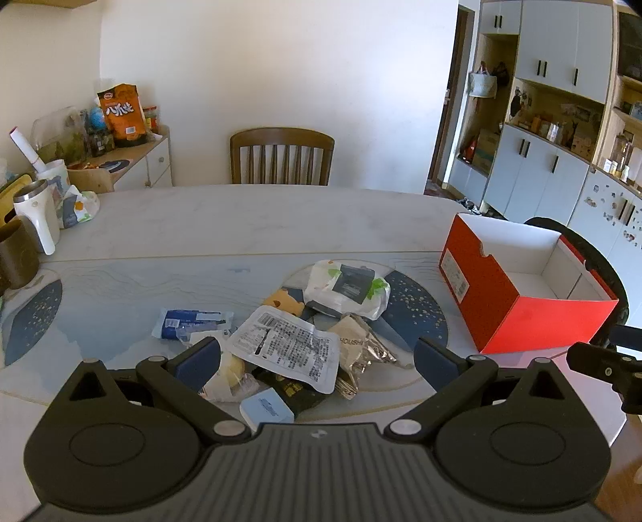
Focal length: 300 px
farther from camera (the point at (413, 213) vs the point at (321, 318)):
The point at (413, 213).
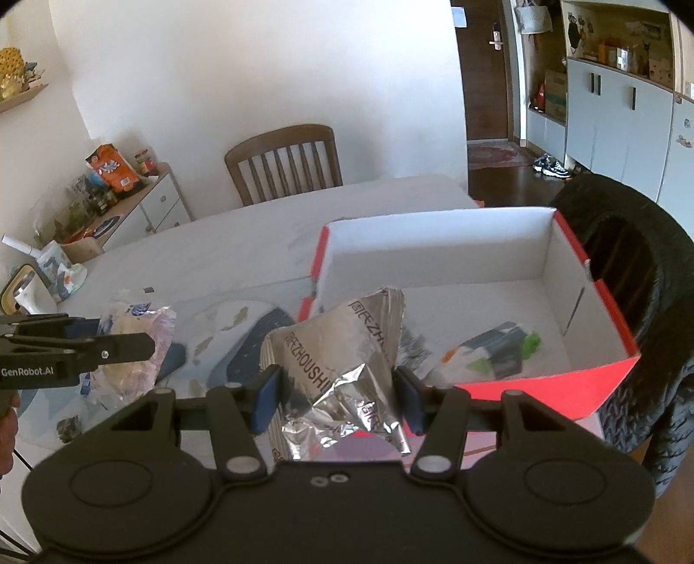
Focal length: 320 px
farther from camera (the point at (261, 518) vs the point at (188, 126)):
The point at (188, 126).
